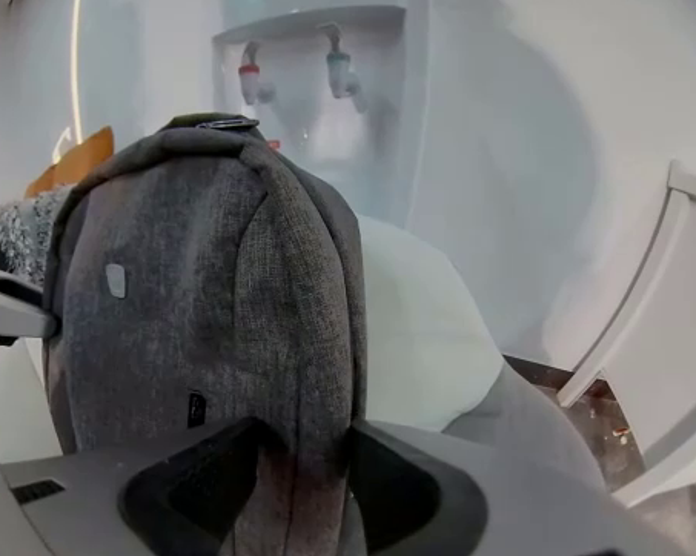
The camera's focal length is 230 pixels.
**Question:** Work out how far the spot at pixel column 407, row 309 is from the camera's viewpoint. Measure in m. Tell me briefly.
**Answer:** 0.160 meters or so.

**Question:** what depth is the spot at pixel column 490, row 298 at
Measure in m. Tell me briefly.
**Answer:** Roughly 0.585 meters from the viewpoint.

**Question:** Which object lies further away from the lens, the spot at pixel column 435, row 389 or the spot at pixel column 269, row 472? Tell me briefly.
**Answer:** the spot at pixel column 435, row 389

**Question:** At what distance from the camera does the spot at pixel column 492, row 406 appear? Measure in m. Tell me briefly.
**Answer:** Around 0.147 meters.

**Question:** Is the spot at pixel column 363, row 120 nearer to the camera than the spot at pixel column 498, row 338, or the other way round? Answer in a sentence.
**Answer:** Pretty sure it's the spot at pixel column 363, row 120.

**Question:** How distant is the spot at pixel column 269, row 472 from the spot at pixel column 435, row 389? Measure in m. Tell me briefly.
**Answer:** Around 0.117 meters, point to point.

